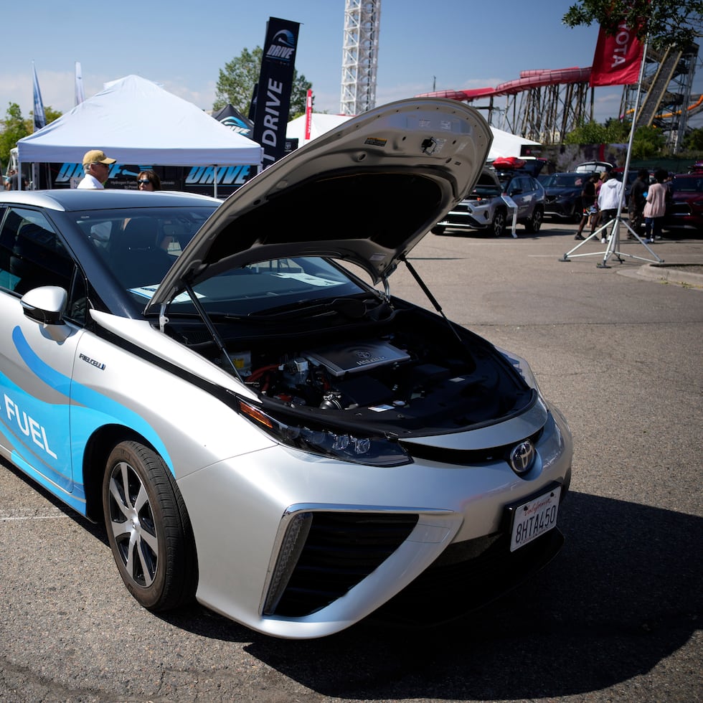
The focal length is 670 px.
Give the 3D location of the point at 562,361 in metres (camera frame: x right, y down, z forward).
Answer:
(2.03, 0.09, 6.49)

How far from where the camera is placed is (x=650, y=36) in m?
12.2

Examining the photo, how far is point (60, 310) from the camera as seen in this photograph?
9.45 ft

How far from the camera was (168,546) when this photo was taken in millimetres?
2395

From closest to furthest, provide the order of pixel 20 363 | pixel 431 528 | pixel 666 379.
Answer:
1. pixel 431 528
2. pixel 20 363
3. pixel 666 379

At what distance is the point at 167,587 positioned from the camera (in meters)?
2.46

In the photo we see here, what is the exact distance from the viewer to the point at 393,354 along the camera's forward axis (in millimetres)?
3312

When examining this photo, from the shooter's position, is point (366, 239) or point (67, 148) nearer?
point (366, 239)

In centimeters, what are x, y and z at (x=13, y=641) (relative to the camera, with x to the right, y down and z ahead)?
(-124, 106, 247)

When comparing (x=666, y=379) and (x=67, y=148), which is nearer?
(x=666, y=379)

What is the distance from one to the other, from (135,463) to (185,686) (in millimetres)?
786

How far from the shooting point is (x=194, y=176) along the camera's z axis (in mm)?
16406

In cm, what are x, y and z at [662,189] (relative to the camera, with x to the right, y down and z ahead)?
(754, -392, 1633)

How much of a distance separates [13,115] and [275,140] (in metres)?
53.0

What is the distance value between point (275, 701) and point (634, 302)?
8.86 metres

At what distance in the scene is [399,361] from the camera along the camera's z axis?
3277 mm

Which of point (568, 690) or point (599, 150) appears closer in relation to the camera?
point (568, 690)

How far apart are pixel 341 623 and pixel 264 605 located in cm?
26

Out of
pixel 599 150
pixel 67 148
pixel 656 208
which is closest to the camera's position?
pixel 67 148

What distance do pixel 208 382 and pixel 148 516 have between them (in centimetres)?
59

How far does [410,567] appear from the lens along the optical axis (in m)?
2.19

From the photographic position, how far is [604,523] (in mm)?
3529

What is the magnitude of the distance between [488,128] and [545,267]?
10.8 m
